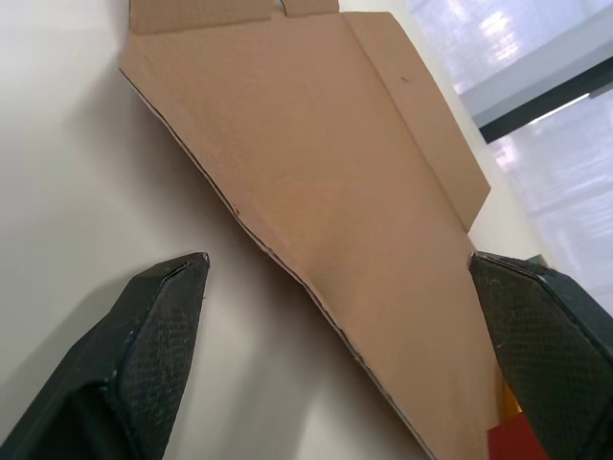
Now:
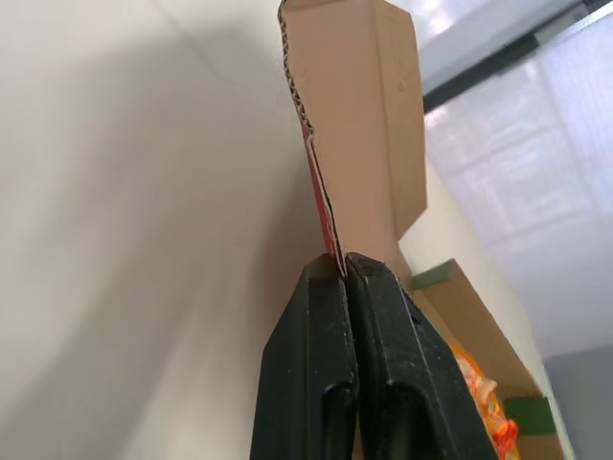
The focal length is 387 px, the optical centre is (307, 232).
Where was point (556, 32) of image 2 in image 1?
out of view
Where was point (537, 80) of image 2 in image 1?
out of view
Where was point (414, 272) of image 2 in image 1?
hidden
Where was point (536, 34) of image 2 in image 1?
out of view
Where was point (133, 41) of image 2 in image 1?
out of view
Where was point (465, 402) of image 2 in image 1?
on the gripper
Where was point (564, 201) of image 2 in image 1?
out of view
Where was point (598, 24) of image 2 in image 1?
out of view
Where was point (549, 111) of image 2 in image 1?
out of view
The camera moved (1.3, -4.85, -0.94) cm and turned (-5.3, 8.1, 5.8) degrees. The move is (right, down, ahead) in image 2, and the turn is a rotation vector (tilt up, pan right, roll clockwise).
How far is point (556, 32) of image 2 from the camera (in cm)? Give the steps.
In image 1: out of view, so can't triangulate
Depth by eye ≈ 63.5 cm
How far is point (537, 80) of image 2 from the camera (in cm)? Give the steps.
In image 1: out of view, so can't triangulate
Depth by eye ≈ 70.6 cm
